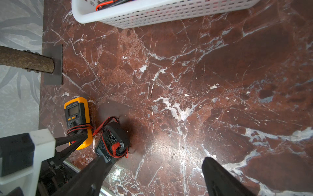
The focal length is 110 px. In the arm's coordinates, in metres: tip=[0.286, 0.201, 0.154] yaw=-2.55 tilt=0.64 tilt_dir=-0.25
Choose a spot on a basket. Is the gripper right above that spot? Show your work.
Basket: pixel (152, 15)
Where the gripper would land: (185, 124)
Offset right in the image ≈ -0.049 m
Offset up in the image ≈ 0.192 m
Image right, in the arm's axes = (cos(yaw), sin(yaw)) = (cos(-2.55), sin(-2.55)) = (-0.830, -0.558)
Image up, in the arm's axes = (-sin(yaw), cos(yaw)) = (0.558, -0.830)
Move = offset right × image right + offset up × image up = -0.049 × (-0.830, -0.558) + 0.192 × (0.558, -0.830) = (0.148, -0.132) m
New position = tip + move = (0.286, 0.201) + (0.148, -0.132) = (0.434, 0.069) m
Length of the move = √(0.148² + (-0.132)²) = 0.198 m
Lined up (within 0.02 m)? 0.198 ≥ 0.02, so no
